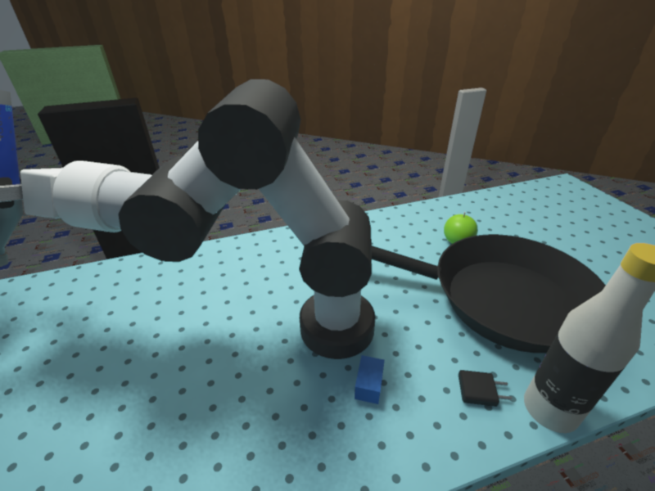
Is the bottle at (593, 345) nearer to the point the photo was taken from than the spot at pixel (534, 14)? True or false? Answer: true
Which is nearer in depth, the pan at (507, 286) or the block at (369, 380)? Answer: block
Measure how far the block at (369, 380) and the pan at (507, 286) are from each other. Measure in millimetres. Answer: 302
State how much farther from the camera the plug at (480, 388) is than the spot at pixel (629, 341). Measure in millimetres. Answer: 117
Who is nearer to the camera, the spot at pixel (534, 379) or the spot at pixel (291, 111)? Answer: spot at pixel (291, 111)
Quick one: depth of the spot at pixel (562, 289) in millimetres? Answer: 588
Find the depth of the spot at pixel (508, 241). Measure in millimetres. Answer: 638
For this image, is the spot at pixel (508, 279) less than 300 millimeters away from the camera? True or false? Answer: false
